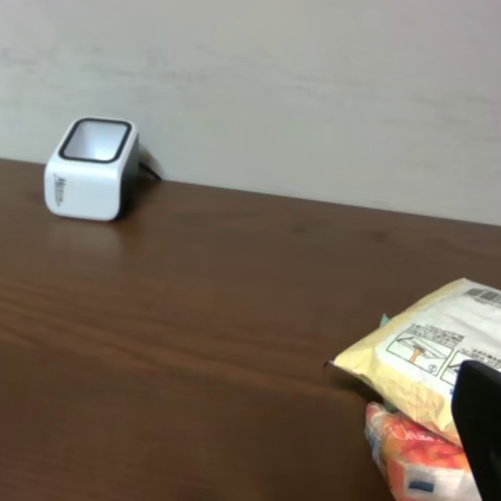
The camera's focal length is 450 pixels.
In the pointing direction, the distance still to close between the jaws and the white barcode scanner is 425 millimeters.
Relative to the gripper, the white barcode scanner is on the left.
